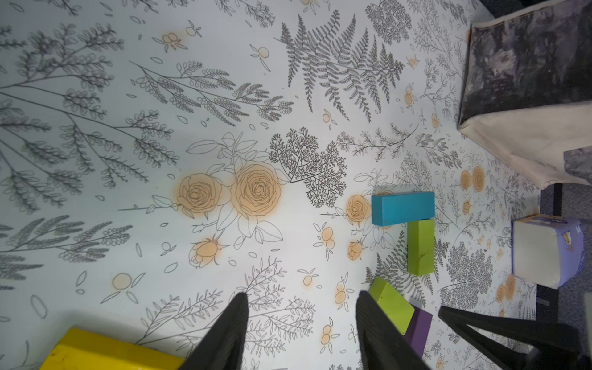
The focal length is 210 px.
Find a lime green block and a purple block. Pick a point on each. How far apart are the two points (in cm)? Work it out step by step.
Lime green block: pixel (397, 309), depth ≈ 21.8 cm
Purple block: pixel (416, 335), depth ≈ 23.4 cm
Difference across the image ≈ 4.7 cm
Depth difference = 23.4 − 21.8 = 1.6 cm
Straight-line distance = √(difference across the image² + depth difference²) = √(4.7² + 1.6²) = 5.0 cm
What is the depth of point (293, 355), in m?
0.179
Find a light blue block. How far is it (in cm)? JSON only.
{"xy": [397, 208], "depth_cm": 21.9}
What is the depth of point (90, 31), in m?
0.119
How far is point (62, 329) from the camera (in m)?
0.115
